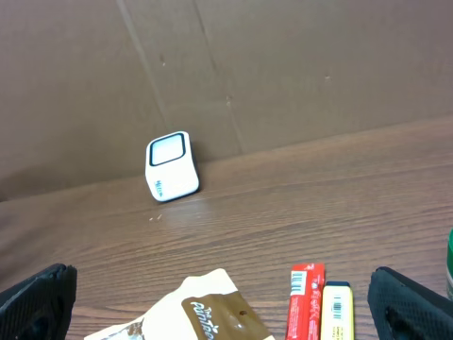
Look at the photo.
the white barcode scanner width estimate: 9.2 cm.
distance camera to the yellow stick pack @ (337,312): 25.5 cm.
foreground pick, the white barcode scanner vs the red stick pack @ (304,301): The red stick pack.
